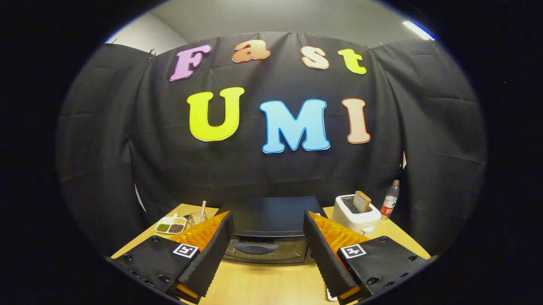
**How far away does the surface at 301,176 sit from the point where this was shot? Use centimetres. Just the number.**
73.8

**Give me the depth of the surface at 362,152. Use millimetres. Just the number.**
765

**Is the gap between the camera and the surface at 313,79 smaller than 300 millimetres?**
nope

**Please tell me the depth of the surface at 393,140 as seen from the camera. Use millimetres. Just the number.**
732

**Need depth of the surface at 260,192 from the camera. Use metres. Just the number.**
0.717

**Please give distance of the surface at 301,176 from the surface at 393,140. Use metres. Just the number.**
0.719

